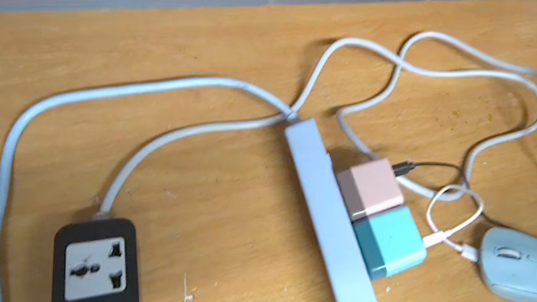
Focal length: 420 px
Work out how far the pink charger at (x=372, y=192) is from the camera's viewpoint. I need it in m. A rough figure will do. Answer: It's roughly 0.32 metres from the lens.
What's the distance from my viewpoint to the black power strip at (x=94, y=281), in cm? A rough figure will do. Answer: About 26 centimetres from the camera.
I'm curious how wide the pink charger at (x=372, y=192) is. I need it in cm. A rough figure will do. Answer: Around 4 centimetres, I'd say.
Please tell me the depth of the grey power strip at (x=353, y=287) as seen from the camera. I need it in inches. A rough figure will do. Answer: 11 inches or so.
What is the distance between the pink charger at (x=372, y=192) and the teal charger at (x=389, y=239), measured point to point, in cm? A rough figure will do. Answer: ~4 centimetres
